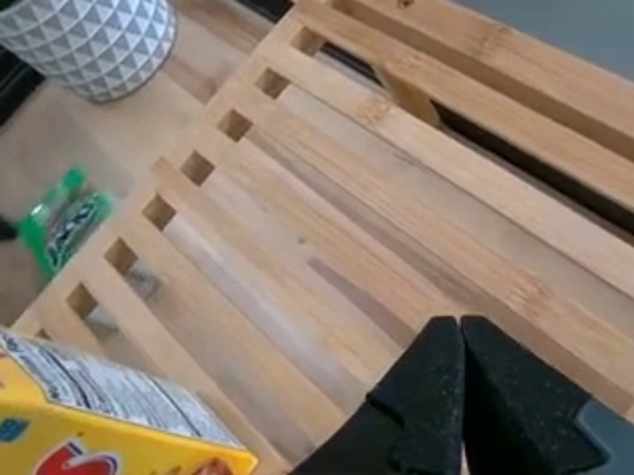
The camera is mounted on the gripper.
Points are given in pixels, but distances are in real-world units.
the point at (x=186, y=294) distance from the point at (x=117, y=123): 38 centimeters
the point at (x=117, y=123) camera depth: 63 centimeters
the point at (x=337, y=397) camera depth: 24 centimeters
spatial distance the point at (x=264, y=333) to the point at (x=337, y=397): 4 centimeters
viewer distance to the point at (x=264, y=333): 27 centimeters
